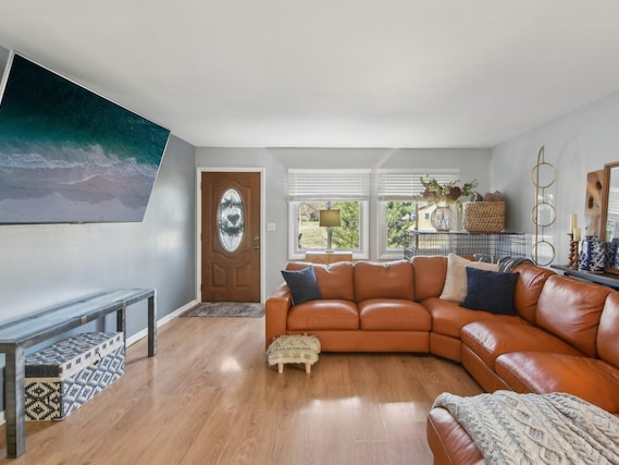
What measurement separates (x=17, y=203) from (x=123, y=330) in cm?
153

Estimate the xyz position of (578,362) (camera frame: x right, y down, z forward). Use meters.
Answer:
(1.62, 0.78, 2.18)

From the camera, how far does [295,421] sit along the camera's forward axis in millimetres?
2289

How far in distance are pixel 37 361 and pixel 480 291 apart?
11.8 feet

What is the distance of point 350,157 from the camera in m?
5.48

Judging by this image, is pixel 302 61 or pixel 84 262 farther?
pixel 84 262

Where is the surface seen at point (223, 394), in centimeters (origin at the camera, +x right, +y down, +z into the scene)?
(-65, 123, 264)

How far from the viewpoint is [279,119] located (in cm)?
386

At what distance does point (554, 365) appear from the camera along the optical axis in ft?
6.89

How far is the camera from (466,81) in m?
2.83

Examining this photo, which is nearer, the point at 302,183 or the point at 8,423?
the point at 8,423

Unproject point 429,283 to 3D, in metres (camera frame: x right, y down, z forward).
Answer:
(1.29, 0.55, 3.87)

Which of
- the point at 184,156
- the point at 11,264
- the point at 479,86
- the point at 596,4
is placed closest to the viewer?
the point at 596,4

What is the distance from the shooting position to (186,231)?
512cm

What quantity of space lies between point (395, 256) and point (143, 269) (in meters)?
3.64

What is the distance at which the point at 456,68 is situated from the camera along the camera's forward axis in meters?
2.59

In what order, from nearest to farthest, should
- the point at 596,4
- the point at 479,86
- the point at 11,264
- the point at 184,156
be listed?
1. the point at 596,4
2. the point at 11,264
3. the point at 479,86
4. the point at 184,156

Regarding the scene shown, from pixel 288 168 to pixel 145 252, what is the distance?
2.49 meters

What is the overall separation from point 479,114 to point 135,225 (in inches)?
151

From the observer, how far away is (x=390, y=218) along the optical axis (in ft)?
18.3

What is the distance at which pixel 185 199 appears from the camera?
5.07 meters

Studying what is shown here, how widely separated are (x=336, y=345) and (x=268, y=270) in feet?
7.82

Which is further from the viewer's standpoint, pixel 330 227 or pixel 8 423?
pixel 330 227
